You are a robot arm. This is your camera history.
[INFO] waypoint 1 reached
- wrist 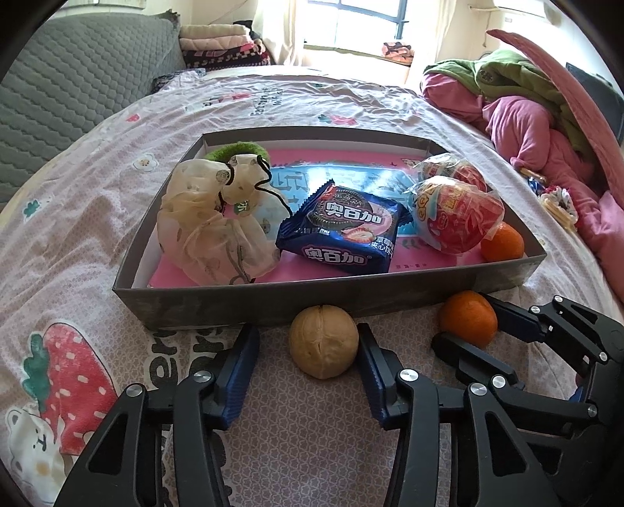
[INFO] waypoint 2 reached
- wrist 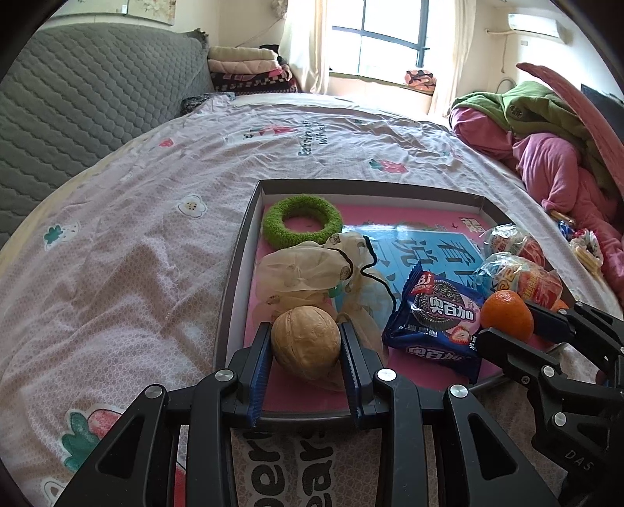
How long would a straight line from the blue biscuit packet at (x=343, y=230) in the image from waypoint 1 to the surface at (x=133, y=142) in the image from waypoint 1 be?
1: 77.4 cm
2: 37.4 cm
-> 2
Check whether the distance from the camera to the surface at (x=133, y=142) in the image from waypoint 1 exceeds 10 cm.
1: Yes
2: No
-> 1
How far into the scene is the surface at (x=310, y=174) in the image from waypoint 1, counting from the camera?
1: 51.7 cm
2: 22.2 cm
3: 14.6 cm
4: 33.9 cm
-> 2
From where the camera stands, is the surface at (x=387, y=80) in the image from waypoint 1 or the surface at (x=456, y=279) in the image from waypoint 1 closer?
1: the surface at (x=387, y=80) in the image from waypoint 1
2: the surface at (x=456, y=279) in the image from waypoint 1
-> 2
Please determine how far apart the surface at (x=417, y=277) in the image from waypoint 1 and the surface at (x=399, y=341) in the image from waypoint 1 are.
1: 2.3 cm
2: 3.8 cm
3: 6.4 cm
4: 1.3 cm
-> 2
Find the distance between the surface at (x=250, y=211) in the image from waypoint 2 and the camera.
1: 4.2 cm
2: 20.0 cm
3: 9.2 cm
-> 2
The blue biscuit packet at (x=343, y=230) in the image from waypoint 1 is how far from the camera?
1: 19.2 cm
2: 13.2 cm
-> 2
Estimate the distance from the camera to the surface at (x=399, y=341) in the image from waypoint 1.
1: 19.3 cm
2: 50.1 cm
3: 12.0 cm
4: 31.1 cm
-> 3
